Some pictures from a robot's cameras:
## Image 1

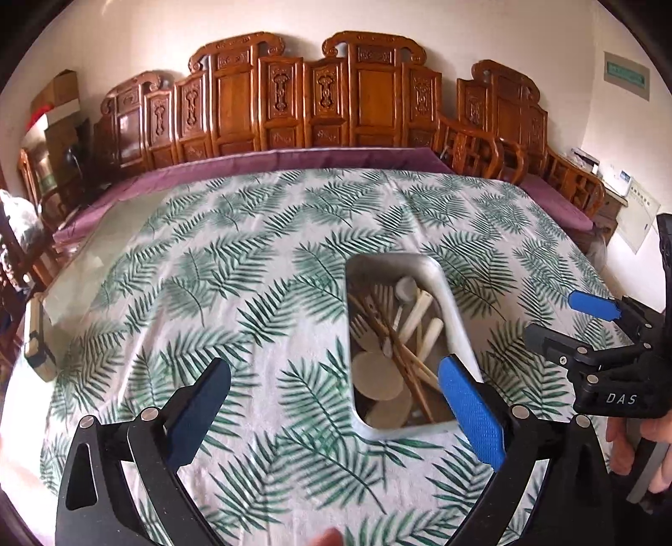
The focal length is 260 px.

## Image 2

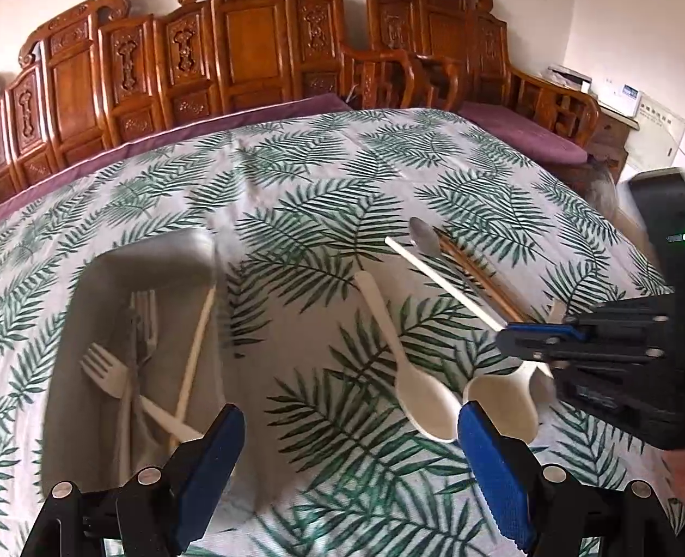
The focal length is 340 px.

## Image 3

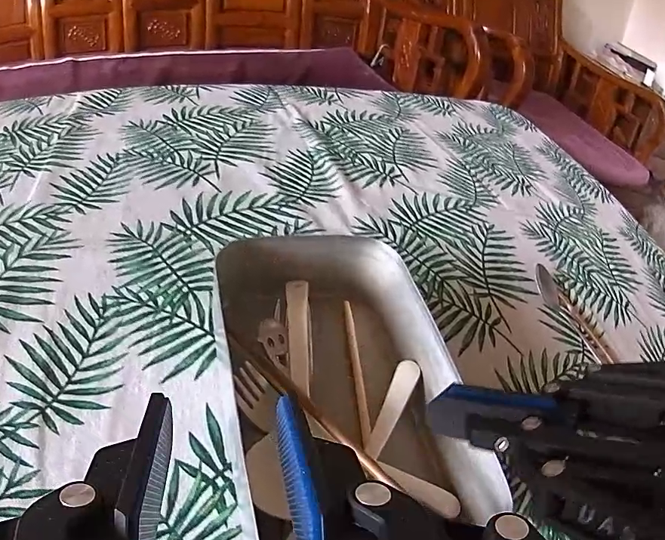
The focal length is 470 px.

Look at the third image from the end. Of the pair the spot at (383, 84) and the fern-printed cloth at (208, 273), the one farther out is the spot at (383, 84).
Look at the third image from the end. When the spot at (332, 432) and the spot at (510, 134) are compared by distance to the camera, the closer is the spot at (332, 432).
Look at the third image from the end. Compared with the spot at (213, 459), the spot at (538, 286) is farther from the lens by 0.176 m.
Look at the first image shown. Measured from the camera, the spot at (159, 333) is 0.285 m away.
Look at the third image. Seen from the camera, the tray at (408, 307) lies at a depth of 0.291 m.
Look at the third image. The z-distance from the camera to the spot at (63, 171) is 0.397 m.
